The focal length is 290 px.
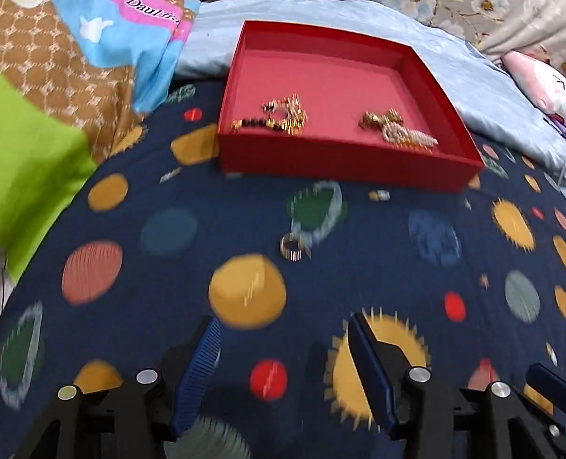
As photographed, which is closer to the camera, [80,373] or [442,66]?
[80,373]

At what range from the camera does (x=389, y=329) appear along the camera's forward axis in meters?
0.162

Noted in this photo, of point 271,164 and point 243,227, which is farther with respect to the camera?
point 271,164

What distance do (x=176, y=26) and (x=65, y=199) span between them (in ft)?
1.176

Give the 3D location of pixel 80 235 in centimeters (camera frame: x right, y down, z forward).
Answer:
(-15.1, 0.3, 17.9)

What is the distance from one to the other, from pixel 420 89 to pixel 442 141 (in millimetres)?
94

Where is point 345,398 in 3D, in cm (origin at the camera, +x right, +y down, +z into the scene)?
(3.4, 9.0, 13.4)

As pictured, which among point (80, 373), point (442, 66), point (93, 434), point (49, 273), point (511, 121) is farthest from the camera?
point (442, 66)

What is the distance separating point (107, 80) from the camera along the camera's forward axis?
10.59 inches

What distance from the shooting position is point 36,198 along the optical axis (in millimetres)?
169

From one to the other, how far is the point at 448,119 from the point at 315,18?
1.983ft

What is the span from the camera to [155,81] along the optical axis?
32.0 centimetres

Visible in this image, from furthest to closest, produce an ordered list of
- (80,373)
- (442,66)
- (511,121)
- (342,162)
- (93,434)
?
1. (442,66)
2. (511,121)
3. (342,162)
4. (80,373)
5. (93,434)

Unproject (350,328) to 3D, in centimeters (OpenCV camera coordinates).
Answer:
(2.9, 4.2, 11.6)

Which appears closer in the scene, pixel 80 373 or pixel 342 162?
pixel 80 373

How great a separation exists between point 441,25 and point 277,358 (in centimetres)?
129.1

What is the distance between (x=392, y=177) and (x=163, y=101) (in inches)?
11.46

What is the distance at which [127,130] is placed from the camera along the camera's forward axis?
27.6 cm

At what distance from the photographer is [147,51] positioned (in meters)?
0.288

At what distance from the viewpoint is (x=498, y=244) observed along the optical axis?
221 mm

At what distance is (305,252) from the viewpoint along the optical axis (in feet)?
0.628

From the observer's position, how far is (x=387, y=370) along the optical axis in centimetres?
7.8

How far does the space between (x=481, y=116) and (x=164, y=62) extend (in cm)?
48.0
